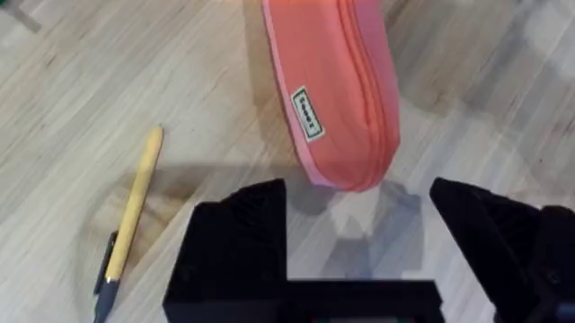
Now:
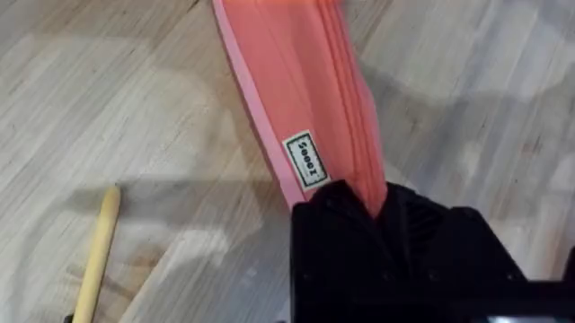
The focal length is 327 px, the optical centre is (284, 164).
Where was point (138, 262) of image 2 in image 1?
[173, 195]
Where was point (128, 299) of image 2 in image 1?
[163, 226]
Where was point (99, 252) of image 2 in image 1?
[142, 181]
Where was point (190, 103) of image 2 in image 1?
[228, 59]
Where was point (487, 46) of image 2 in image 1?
[526, 23]
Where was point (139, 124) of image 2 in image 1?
[183, 74]
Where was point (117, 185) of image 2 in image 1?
[160, 126]
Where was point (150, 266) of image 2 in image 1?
[183, 200]
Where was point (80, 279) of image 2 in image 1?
[125, 203]
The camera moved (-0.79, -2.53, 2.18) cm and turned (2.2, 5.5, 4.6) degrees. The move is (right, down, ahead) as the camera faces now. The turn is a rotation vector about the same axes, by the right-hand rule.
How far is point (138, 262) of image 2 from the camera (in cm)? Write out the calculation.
Same point in image 1: (173, 195)
Lens distortion: small
Without the rotation = (173, 195) rotated by (-2.2, -5.5, -4.6) degrees = (140, 220)
Shift in y = 220 - 262 = -42 px
Pixels from centre = 220 - 164 = 56 px
Depth = (focal length × move down - pixels from centre × move ahead) / shift = (327 × (-2.53) - 56 × 2.18) / (-42) = (-827.31 - 122.08) / (-42) = -949.39 / (-42) = 22.6 cm
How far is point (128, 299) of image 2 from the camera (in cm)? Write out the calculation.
Same point in image 1: (163, 226)
Lens distortion: small
Without the rotation = (163, 226) rotated by (-2.2, -5.5, -4.6) degrees = (131, 253)
Shift in y = 253 - 299 = -46 px
Pixels from centre = 253 - 164 = 89 px
Depth = (focal length × move down - pixels from centre × move ahead) / shift = (327 × (-2.53) - 89 × 2.18) / (-46) = (-827.31 - 194.02) / (-46) = -1021.33 / (-46) = 22.2 cm
